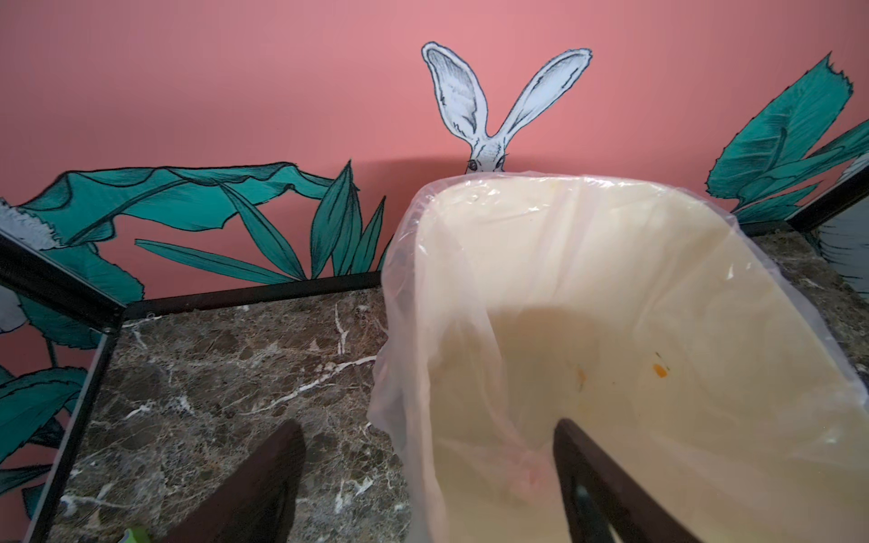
tcp to the lined cream bin at pixel (611, 306) along the approach axis, how far
Measure in centimeters. Round it.
Answer: Approximately 17 centimeters.
Left or right of the gripper: the lined cream bin at pixel (611, 306)?
Answer: For the lined cream bin at pixel (611, 306), it's right.
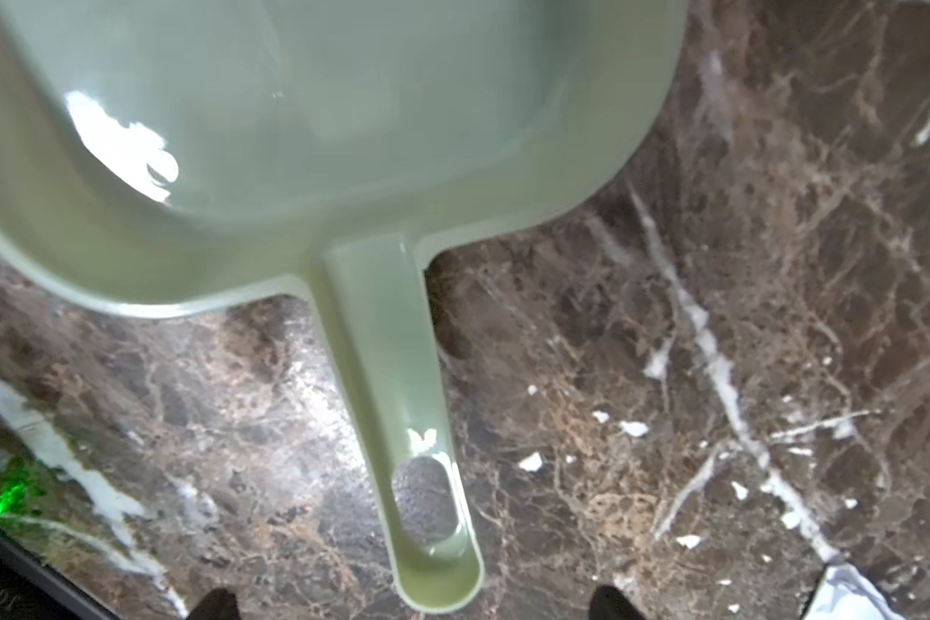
tcp to the dustpan at pixel (249, 69) along the approach axis, how far
Measure in centimeters. Round it.
Answer: Approximately 5 centimeters.
Left or right of the gripper: the dustpan at pixel (249, 69)?
Answer: For the dustpan at pixel (249, 69), it's left.
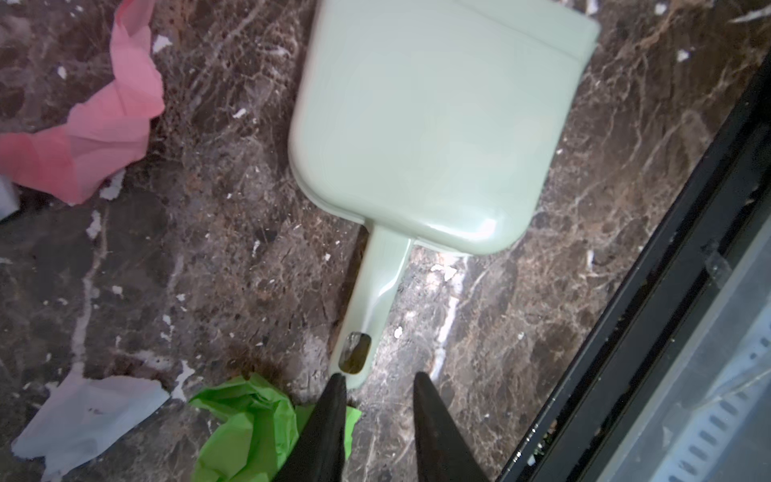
tcp to the pale green dustpan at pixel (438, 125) along the approach axis, how far
Measure in centimeters. Round it.
Answer: Approximately 6 centimeters.
Left or right of the gripper: the green scrap?
Answer: For the green scrap, it's left.
